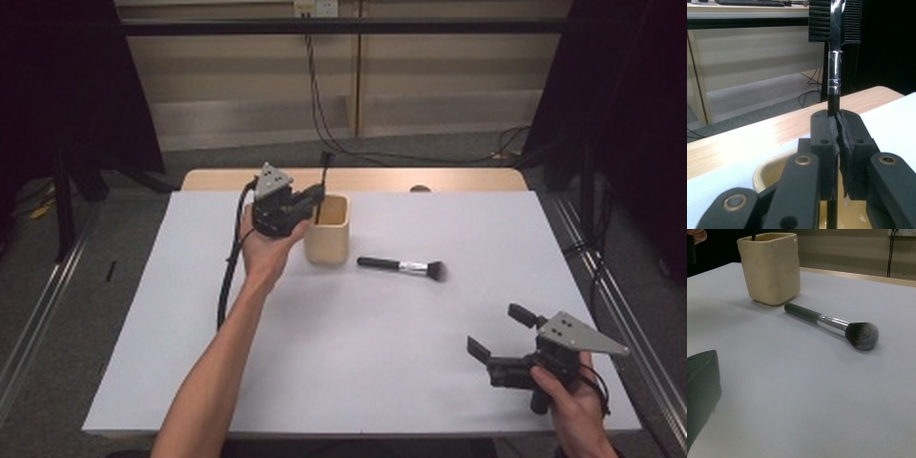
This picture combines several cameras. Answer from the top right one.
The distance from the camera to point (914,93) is 517 mm.
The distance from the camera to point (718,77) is 1332 mm.
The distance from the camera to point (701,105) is 1354 mm.
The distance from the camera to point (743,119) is 1574 mm.
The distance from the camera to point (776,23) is 984 mm.
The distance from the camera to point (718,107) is 1545 mm.
